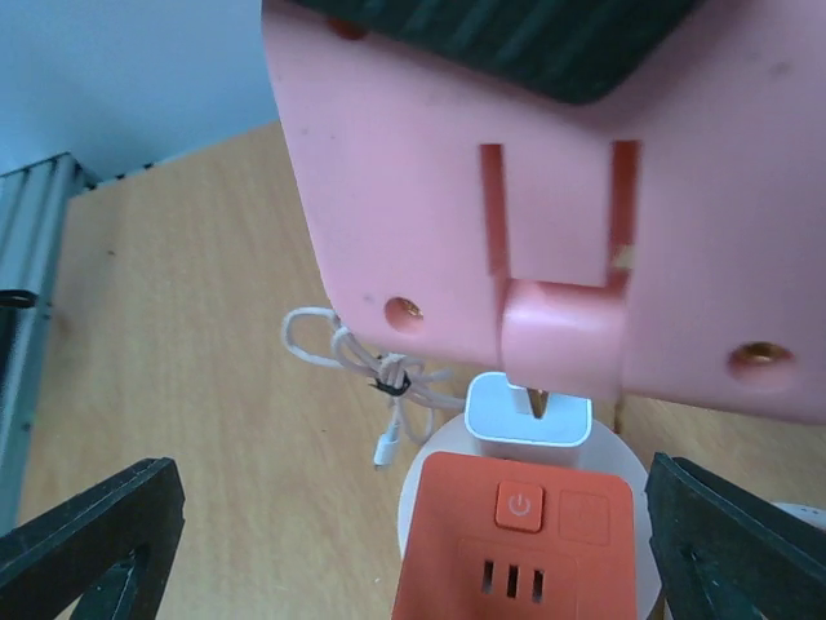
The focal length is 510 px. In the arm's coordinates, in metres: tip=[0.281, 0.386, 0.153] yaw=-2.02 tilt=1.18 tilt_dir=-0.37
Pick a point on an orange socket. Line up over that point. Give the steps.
Orange socket: pixel (516, 543)
Spot straight below the gripper: (446, 562)
Offset right in the picture ≈ 0.019 m
Offset up in the picture ≈ 0.005 m
Picture right, in the arm's axes = (cos(yaw), sin(yaw)) = (cos(-2.02), sin(-2.02)) = (-0.434, -0.901)
Picture up, in the arm's axes = (-sin(yaw), cos(yaw)) = (0.901, -0.434)
Move = offset right × picture right + offset up × picture up = 0.019 × (-0.434, -0.901) + 0.005 × (0.901, -0.434) = (-0.004, -0.019) m
Target = tip + move = (0.281, 0.386) + (-0.004, -0.019) = (0.277, 0.367) m
Distance to move = √((-0.004)² + (-0.019)²) = 0.019 m
Already lined up (within 0.02 m)? 0.019 < 0.02, so yes
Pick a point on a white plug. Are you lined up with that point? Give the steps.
White plug: pixel (528, 416)
Spot straight below the gripper: (446, 562)
Offset right in the picture ≈ 0.028 m
Offset up in the picture ≈ 0.049 m
Picture right, in the arm's axes = (cos(yaw), sin(yaw)) = (cos(-2.02), sin(-2.02)) = (-0.434, -0.901)
Picture up, in the arm's axes = (-sin(yaw), cos(yaw)) = (0.901, -0.434)
Move = offset right × picture right + offset up × picture up = 0.028 × (-0.434, -0.901) + 0.049 × (0.901, -0.434) = (0.032, -0.046) m
Target = tip + move = (0.281, 0.386) + (0.032, -0.046) = (0.313, 0.340) m
Distance to move = √(0.032² + (-0.046)²) = 0.056 m
Lined up (within 0.02 m)? 0.056 ≥ 0.02, so no
